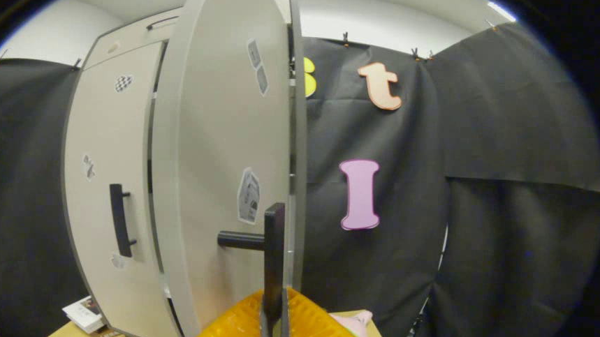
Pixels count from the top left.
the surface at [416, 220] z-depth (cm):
33.1
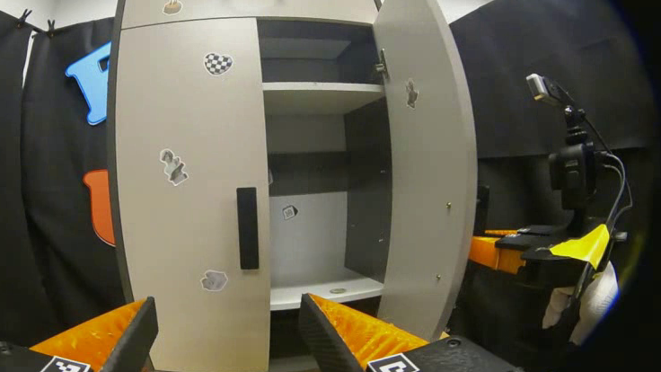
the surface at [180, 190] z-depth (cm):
40.2
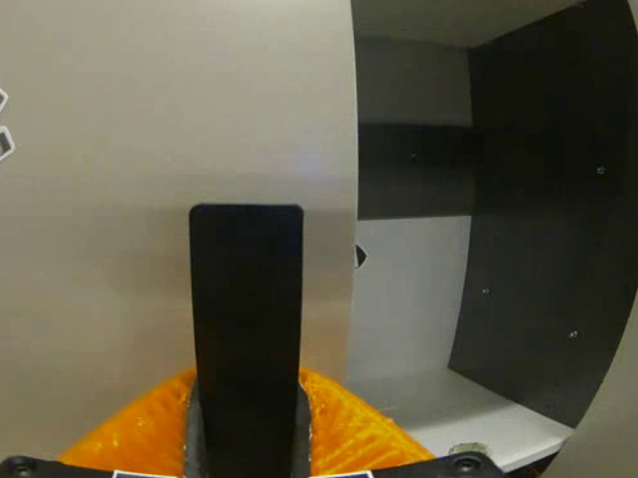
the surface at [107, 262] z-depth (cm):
14.4
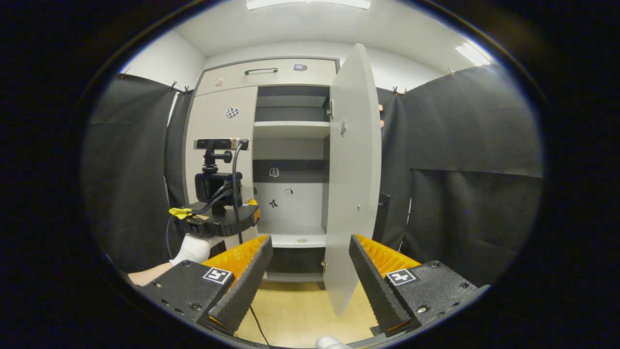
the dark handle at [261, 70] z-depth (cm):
27.8
